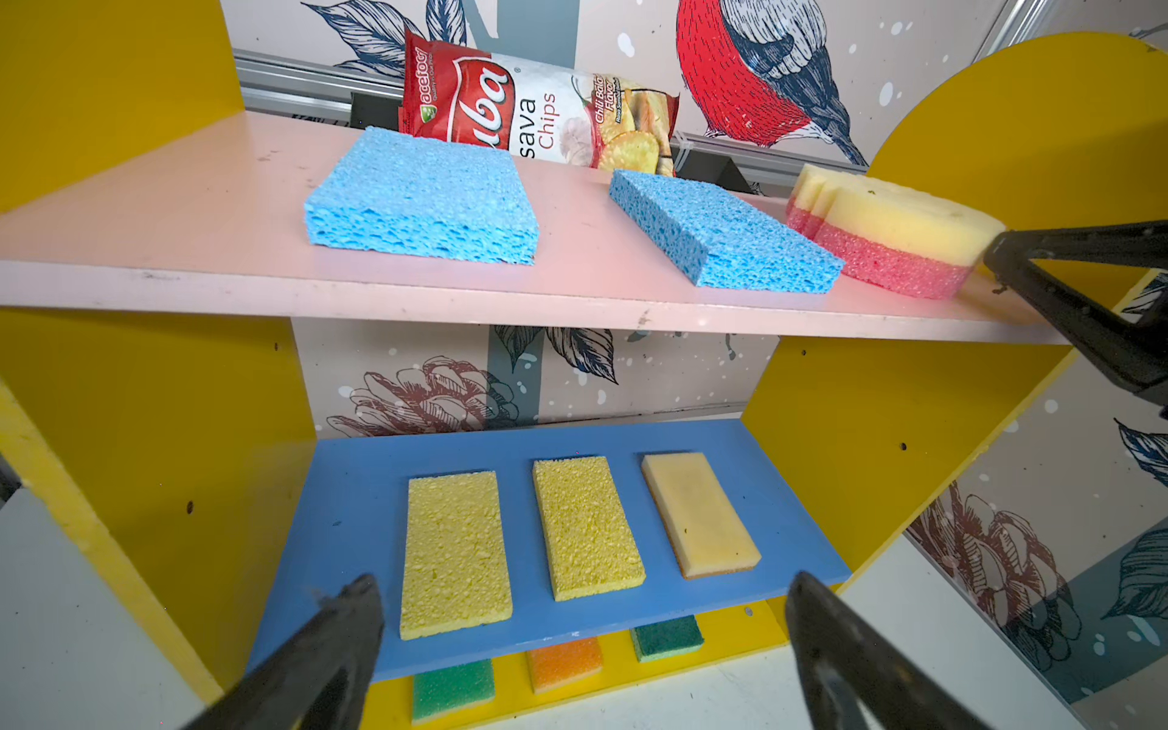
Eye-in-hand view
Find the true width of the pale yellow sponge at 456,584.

Around 74 millimeters.

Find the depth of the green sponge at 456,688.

Around 360 millimeters.

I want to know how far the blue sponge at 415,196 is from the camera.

Around 153 millimeters.

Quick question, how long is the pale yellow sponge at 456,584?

Around 119 millimeters.

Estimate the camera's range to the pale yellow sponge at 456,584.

Around 304 millimeters.

